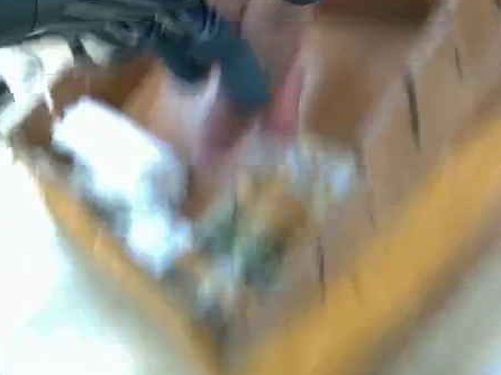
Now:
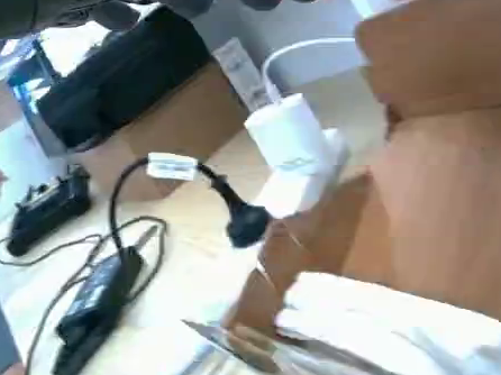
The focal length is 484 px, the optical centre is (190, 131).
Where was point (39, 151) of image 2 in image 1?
out of view
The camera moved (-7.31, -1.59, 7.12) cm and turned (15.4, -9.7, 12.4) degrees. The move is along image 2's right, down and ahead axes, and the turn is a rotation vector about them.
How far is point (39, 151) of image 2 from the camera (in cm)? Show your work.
In image 1: out of view, so can't triangulate
Depth by eye ≈ 157.8 cm
